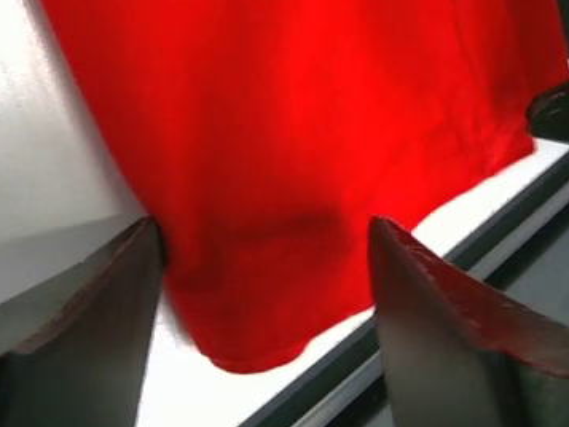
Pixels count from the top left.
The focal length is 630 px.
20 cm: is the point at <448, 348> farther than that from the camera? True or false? False.
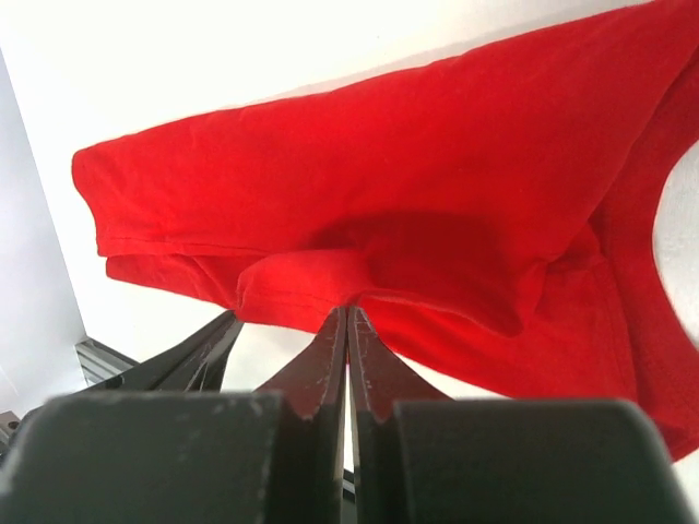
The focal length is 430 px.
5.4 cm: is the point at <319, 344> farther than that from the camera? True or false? True.
